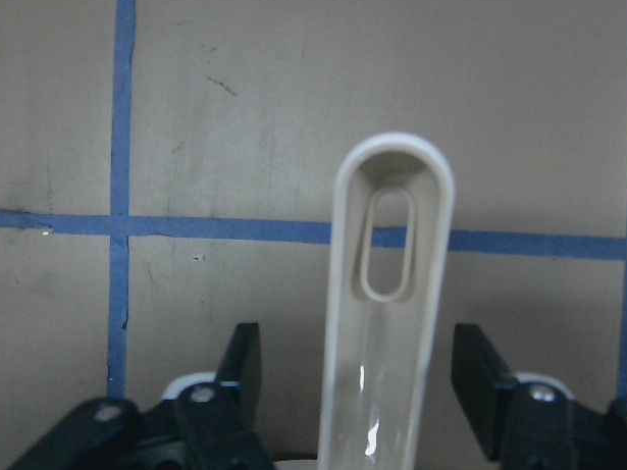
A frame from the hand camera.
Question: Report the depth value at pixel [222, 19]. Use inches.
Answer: Approximately 9.1 inches.

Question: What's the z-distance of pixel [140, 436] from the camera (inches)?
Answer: That's 3.9 inches.

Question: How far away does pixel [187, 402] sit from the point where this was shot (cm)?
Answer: Maybe 9.8 centimetres.

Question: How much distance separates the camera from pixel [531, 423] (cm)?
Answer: It's roughly 9.1 centimetres from the lens.

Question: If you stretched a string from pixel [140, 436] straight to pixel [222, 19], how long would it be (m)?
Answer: About 0.197 metres apart.

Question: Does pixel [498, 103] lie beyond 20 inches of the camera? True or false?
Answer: False

